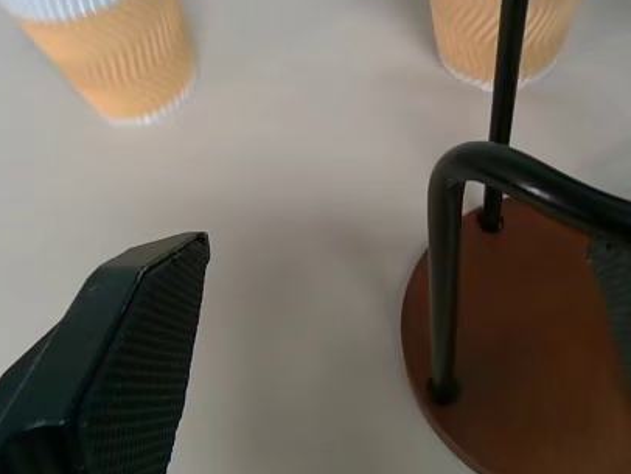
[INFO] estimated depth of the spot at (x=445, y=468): 189 millimeters.
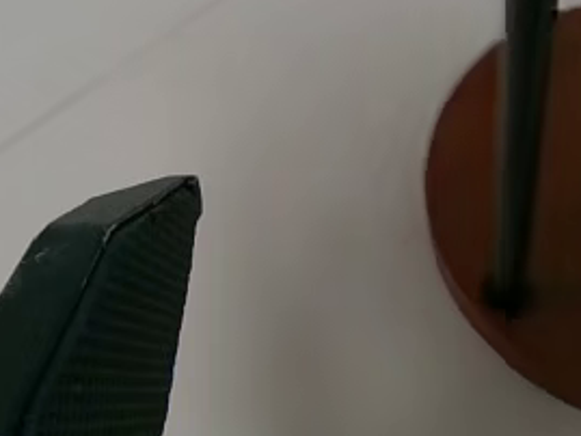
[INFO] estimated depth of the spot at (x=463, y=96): 201 millimeters.
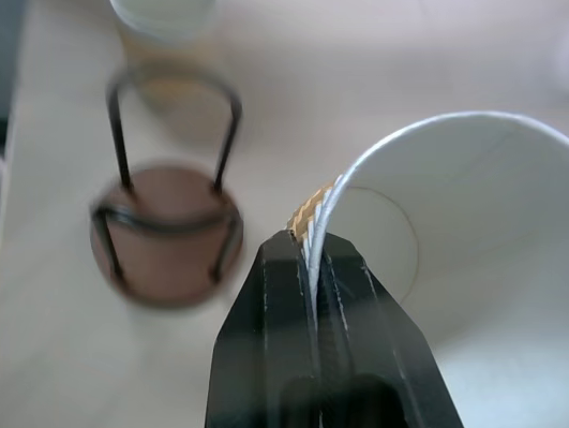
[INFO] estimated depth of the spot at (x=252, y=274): 75 millimeters.
